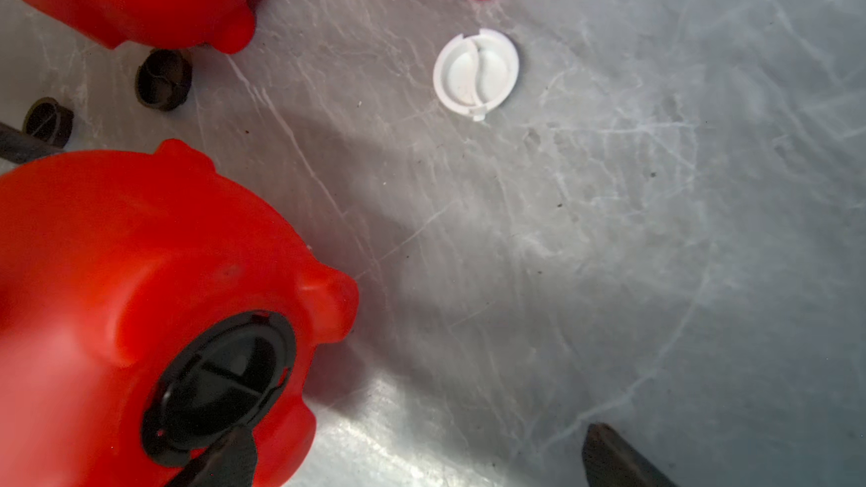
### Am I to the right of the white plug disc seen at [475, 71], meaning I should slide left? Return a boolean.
False

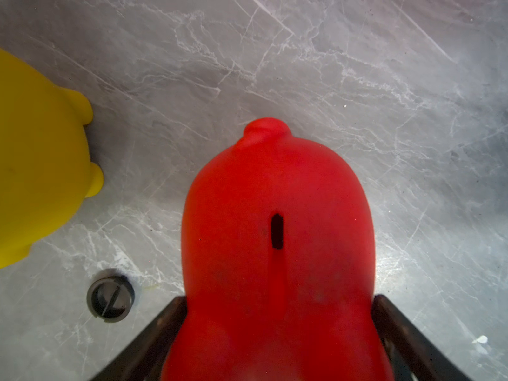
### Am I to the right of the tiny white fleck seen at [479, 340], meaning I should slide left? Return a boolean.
False

